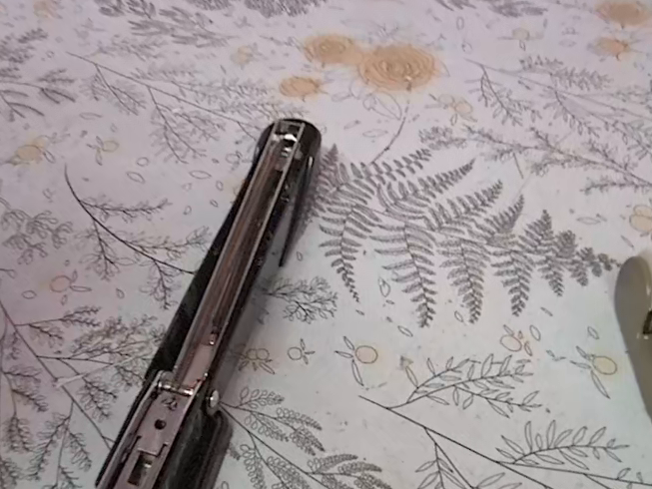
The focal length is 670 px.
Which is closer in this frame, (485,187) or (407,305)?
(407,305)

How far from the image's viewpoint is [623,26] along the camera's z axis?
424 millimetres

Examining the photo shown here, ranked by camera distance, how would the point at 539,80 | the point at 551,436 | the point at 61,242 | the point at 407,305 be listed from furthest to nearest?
the point at 539,80 → the point at 61,242 → the point at 407,305 → the point at 551,436

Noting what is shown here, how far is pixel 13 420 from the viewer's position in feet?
0.775

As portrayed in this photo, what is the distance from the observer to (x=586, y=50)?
40.7 cm

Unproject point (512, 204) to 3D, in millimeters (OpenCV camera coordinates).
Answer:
(83, -15, 321)

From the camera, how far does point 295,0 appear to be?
44.8 centimetres

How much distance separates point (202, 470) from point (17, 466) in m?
0.069

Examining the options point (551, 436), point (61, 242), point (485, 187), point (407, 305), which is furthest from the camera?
point (485, 187)

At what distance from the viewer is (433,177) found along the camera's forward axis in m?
0.333

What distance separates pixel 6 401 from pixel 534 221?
234mm

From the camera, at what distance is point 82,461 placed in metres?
0.225

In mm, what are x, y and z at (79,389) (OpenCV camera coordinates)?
(-95, 52, 246)

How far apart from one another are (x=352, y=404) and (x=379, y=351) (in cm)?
2.6

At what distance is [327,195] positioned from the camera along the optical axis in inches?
12.74

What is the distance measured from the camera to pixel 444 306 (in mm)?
278

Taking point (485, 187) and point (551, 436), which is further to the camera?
point (485, 187)

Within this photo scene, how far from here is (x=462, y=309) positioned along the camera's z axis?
0.277 m

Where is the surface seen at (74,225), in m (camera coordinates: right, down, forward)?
(-0.118, -0.007, 0.309)

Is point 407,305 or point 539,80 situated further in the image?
point 539,80

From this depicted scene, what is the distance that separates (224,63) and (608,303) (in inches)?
9.50

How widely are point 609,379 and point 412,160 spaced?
0.137 m

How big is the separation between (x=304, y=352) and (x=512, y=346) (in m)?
0.080
